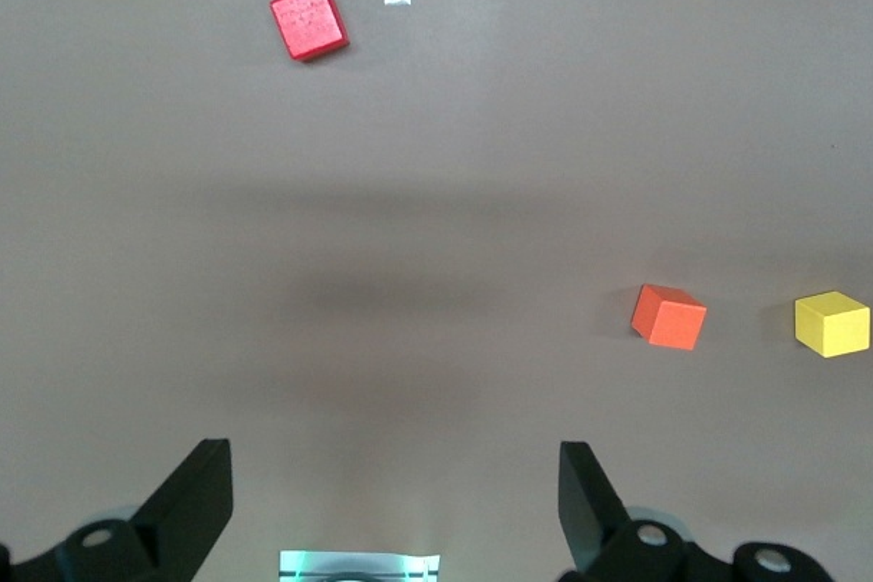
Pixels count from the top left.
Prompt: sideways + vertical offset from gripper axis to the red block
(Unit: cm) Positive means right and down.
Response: (-9, -22)

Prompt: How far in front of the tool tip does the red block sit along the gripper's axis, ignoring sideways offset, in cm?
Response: 32

